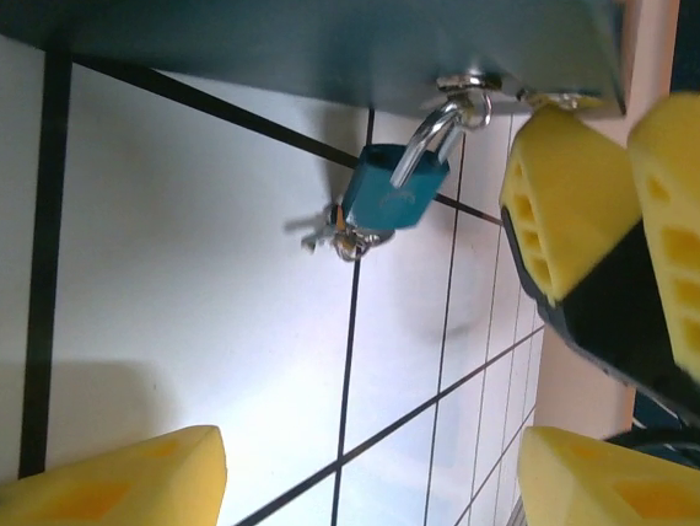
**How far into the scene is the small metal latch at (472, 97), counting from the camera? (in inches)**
That's 4.4in.

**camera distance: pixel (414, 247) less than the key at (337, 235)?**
no

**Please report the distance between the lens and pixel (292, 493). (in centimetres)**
It's 14.2cm away.

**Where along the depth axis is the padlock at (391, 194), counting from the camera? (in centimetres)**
The depth is 13.6cm.

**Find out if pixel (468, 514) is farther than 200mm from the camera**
yes

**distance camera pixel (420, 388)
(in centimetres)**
22.8cm or so.

